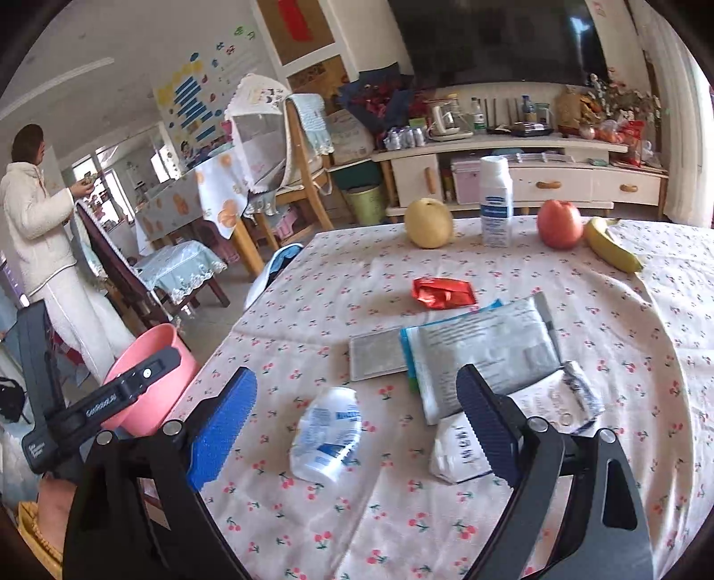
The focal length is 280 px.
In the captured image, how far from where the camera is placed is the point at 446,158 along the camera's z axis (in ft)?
4.134

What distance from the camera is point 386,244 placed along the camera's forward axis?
1.600 ft

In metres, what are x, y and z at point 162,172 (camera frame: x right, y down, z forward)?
(-3.636, -2.267, 3.733)

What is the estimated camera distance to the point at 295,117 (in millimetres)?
1109

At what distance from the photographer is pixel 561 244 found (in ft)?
1.052

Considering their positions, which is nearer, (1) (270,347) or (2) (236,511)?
(2) (236,511)

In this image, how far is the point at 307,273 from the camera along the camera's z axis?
1.599ft

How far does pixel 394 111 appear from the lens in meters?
1.215

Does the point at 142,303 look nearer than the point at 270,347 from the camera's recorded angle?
No

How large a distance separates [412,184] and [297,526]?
1484 mm

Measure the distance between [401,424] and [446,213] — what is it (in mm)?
316

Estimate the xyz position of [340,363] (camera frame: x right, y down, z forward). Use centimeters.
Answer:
(-2.0, 7.5, 30.0)

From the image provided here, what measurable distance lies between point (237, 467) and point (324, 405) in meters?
0.120

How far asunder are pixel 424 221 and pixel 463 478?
1.139ft

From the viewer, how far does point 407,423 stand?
8.70 inches

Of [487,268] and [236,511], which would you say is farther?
[487,268]

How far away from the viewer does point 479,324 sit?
24.0 cm

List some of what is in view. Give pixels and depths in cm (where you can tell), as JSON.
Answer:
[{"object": "small grey card", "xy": [377, 355], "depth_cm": 28.3}, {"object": "folded white paper packet", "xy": [460, 453], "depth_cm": 16.9}, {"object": "yellow pear", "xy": [429, 223], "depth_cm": 40.0}, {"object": "crumpled red wrapper", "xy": [442, 292], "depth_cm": 31.9}, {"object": "banana", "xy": [612, 248]}, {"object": "white carton", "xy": [496, 208], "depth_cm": 34.8}]
